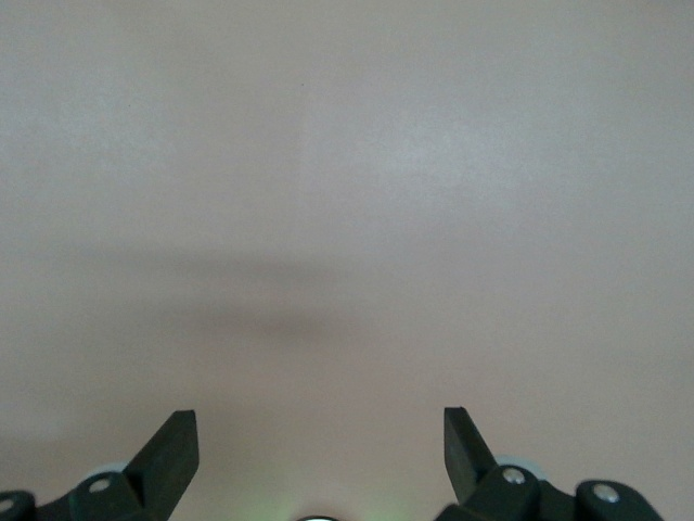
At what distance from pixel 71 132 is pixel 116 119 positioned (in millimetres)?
71

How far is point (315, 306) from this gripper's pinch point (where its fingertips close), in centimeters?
46.1

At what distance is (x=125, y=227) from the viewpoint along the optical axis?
0.62 metres

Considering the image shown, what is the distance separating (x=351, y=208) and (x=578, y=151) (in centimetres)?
32.2

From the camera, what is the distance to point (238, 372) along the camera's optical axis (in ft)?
2.11

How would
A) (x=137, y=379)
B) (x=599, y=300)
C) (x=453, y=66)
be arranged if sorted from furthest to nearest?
(x=137, y=379) > (x=599, y=300) > (x=453, y=66)

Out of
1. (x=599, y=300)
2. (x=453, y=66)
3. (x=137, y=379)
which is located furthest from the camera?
(x=137, y=379)

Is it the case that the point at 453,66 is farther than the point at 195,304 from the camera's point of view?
No

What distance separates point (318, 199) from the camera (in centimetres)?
59.8

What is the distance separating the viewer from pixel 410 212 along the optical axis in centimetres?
59.5

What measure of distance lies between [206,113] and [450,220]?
37.5cm

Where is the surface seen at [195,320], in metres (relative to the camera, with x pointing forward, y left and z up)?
(0.634, 0.233, -0.089)

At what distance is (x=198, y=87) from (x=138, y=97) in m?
0.09

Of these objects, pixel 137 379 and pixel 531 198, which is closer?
pixel 531 198

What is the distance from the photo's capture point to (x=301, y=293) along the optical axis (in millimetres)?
620

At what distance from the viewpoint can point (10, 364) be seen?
65.8 centimetres

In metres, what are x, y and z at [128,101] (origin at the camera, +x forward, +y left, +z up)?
(0.588, 0.312, 0.227)

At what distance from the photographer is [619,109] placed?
1.844 ft

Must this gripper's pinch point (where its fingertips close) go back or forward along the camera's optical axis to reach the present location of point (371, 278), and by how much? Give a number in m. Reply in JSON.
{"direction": "forward", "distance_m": 0.449}

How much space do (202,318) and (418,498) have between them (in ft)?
1.46

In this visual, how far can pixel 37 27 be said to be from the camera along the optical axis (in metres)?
0.58

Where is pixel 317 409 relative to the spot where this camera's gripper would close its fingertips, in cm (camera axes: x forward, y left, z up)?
(48.5, 4.0, -16.9)

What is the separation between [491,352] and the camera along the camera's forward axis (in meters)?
0.62

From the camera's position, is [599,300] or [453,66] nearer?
[453,66]

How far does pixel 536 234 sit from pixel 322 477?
49.6 centimetres

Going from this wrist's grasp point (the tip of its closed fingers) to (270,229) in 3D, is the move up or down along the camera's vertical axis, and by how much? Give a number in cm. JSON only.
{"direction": "up", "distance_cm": 10.7}

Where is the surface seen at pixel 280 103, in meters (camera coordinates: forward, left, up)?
(0.579, 0.096, 0.219)
